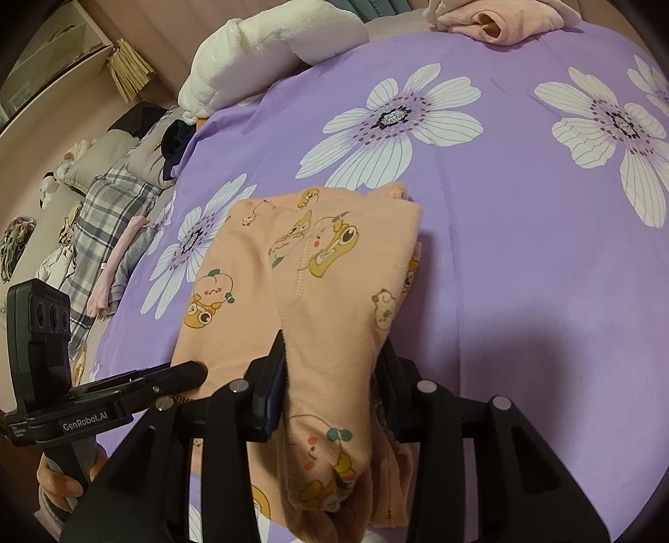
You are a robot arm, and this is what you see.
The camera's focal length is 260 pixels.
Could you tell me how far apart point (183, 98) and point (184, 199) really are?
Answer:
About 0.363 metres.
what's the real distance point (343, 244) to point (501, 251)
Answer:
About 0.093 metres.
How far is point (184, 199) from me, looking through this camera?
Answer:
About 0.462 metres.
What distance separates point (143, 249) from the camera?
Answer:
About 0.495 metres.
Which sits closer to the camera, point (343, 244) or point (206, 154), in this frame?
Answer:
Point (343, 244).
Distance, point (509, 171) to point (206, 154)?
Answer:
About 0.570 metres.
